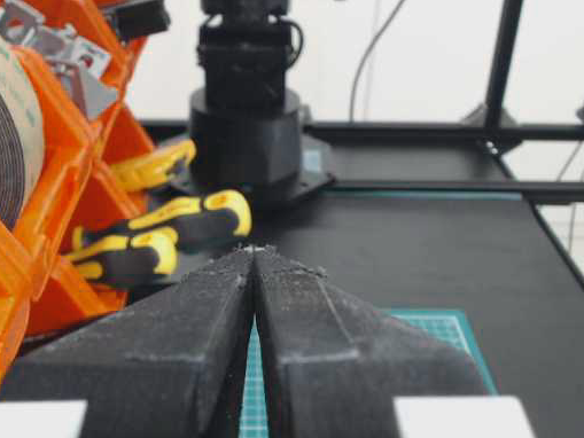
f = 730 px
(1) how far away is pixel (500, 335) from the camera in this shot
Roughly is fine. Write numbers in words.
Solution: Five hundred ninety-five millimetres.
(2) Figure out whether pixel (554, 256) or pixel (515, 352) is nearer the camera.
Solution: Pixel (515, 352).
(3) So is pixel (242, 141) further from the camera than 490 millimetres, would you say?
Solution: Yes.
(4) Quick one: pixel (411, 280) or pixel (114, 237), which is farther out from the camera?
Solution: Pixel (411, 280).
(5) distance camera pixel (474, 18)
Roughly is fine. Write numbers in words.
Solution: One thousand eight hundred forty-six millimetres.
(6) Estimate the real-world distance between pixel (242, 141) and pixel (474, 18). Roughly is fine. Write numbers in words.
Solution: One thousand three hundred three millimetres.
